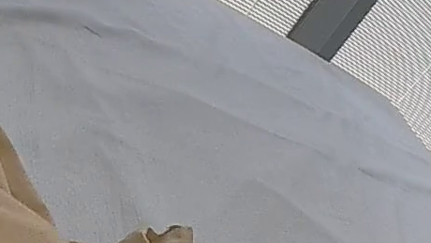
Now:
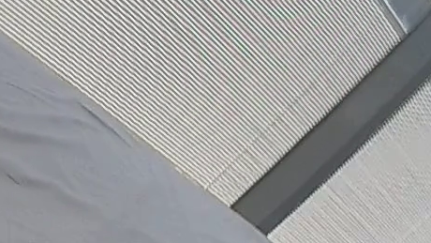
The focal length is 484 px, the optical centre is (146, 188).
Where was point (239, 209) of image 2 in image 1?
[296, 39]
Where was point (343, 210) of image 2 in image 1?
[397, 26]
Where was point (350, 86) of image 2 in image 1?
out of view
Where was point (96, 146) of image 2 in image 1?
out of view
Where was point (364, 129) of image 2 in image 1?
out of view
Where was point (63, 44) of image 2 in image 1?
out of view
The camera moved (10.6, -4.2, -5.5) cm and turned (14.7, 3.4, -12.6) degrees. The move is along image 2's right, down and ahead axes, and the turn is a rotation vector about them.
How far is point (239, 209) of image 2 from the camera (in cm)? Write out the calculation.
Same point in image 1: (296, 39)
Lens distortion: too large to triangulate
Depth by eye ≈ 165.1 cm
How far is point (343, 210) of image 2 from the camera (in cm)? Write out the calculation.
Same point in image 1: (397, 26)
Lens distortion: too large to triangulate
Depth by eye ≈ 161.4 cm
